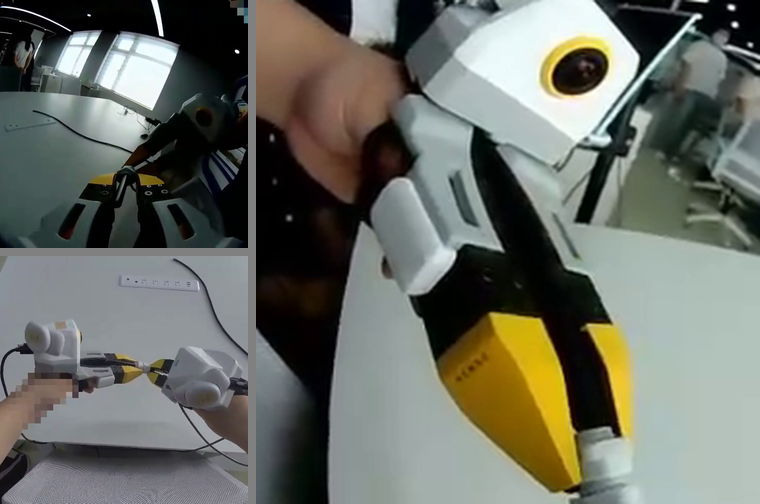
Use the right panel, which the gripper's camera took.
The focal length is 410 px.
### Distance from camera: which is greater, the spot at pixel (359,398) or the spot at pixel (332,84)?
spot at pixel (359,398)

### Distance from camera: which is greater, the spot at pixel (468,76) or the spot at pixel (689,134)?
spot at pixel (689,134)

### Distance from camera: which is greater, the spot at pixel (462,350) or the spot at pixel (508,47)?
spot at pixel (508,47)

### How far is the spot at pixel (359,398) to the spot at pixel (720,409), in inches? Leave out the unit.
14.7

